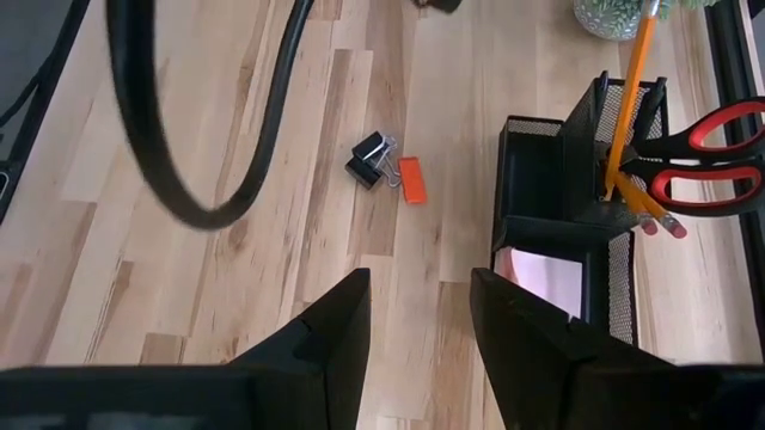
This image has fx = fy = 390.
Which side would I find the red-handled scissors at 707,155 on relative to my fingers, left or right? That's right.
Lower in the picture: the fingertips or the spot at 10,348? The spot at 10,348 is lower in the picture.
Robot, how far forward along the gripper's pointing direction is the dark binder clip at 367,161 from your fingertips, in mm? 283 mm or so.
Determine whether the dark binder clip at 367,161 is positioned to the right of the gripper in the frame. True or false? False.
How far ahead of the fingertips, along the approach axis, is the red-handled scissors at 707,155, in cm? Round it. Looks like 15 cm.
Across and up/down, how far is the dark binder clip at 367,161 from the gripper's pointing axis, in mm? It's 34 mm left and 28 mm down in the gripper's frame.
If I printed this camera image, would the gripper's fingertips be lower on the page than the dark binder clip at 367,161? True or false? True.
